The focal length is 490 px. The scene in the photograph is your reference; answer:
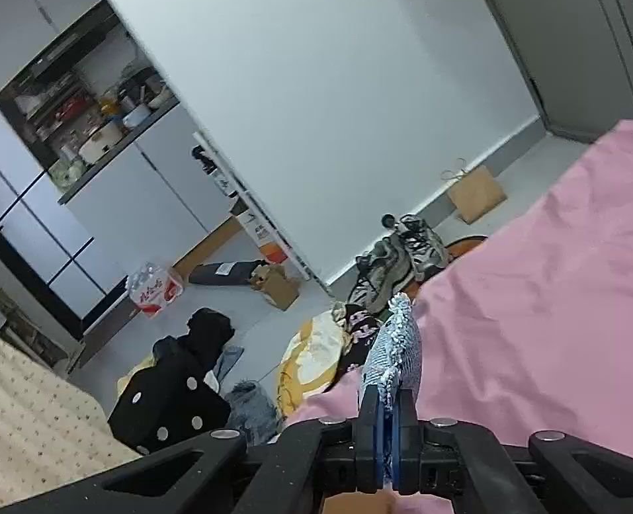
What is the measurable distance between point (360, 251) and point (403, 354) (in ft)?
4.40

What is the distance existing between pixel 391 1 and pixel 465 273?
3.464 feet

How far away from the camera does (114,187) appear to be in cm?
231.4

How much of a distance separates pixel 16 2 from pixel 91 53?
594 mm

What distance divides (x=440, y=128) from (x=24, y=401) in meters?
1.28

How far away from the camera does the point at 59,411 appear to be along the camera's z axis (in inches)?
28.97

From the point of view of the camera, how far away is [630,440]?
0.831 feet

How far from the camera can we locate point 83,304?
291.6 cm

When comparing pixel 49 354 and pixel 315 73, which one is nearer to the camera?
pixel 315 73

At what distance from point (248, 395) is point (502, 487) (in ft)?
4.57

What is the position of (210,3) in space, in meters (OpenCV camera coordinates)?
(-0.293, -0.646, 1.131)

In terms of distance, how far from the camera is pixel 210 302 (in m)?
2.07

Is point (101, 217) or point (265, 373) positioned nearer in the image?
point (265, 373)

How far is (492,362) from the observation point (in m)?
0.38

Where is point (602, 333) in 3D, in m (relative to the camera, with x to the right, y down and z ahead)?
(0.219, 0.058, 0.331)

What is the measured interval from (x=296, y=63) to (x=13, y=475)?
1.13m

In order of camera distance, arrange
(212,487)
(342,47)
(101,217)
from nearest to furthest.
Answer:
(212,487) < (342,47) < (101,217)

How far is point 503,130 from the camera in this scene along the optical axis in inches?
57.96

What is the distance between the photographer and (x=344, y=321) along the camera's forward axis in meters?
1.16

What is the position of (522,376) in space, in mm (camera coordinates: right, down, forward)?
(160, 94, 355)

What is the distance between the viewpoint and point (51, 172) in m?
2.46

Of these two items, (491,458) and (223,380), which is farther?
(223,380)

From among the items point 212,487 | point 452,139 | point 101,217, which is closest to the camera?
point 212,487
